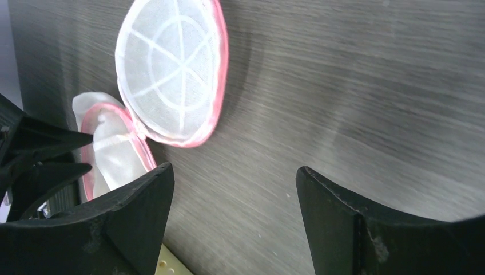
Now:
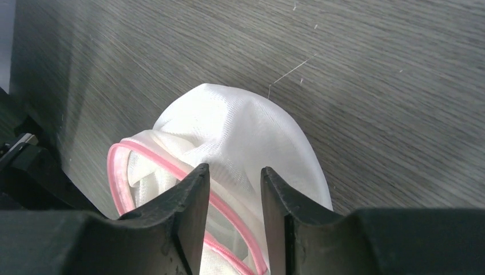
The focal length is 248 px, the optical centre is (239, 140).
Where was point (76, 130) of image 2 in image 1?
hidden
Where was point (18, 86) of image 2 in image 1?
[32, 111]
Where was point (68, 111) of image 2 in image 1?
[70, 114]
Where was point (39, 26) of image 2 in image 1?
[34, 52]
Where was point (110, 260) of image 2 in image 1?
on the gripper
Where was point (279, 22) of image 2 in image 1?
out of view
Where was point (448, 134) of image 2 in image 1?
[303, 21]
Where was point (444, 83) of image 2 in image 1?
out of view
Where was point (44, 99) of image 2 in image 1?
[51, 112]
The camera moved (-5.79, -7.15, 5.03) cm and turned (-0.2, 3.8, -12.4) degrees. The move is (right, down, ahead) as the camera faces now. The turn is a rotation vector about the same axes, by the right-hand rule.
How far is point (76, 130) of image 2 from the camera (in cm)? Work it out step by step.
In image 1: hidden, so can't triangulate
Depth by eye: about 36.0 cm
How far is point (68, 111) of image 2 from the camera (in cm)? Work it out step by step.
In image 1: (70, 114)
Lens distortion: small
With the camera's turn undone = (70, 114) rotated by (0.2, -3.8, 12.4) degrees = (55, 73)
Shift in y = 73 - 111 = -38 px
Pixels from centre = 73 - 140 = -67 px
Depth = (focal length * move down - pixels from centre * move ahead) / shift = (248 * (-7.15) - (-67) * 5.03) / (-38) = (-1773.2 - (-337.01)) / (-38) = -1436.19 / (-38) = 37.8 cm
